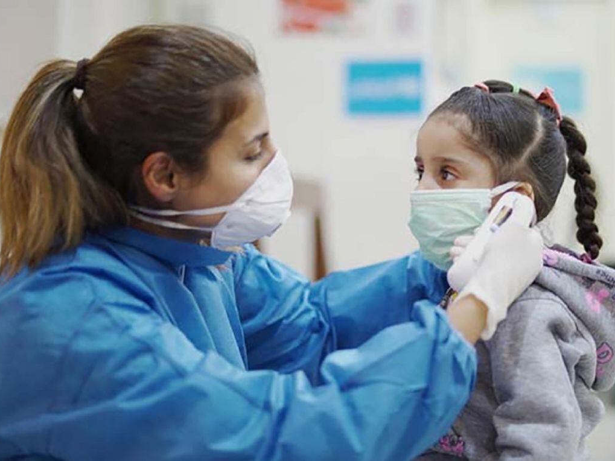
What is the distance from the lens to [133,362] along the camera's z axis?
3.45ft

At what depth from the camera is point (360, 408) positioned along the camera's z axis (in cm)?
105

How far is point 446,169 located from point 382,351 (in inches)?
13.4

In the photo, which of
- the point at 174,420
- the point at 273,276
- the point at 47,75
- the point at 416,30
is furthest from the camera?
the point at 416,30

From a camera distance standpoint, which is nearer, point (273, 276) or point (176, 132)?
point (176, 132)

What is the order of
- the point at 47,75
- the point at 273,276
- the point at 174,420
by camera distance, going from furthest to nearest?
the point at 273,276 → the point at 47,75 → the point at 174,420

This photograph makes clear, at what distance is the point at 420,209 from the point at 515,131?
0.17m

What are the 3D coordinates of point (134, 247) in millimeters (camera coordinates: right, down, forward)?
(-222, 21, 1237)

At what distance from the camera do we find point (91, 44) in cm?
317

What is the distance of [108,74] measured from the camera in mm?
1178

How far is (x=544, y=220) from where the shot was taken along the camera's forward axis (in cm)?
137

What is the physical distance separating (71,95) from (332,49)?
8.42 ft

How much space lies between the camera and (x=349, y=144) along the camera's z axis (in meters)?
3.74

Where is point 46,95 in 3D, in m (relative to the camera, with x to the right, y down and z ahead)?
(-0.33, -0.17, 1.22)

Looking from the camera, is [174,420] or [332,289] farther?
[332,289]

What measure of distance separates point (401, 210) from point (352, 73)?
1.85 ft

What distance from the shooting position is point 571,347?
4.03 feet

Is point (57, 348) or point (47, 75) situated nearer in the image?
point (57, 348)

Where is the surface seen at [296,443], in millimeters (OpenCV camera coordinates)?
(-12, 229, 1034)

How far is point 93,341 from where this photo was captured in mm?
1057

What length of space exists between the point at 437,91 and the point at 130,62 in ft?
9.57

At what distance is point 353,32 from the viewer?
3.71m

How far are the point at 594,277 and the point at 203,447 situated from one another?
584mm
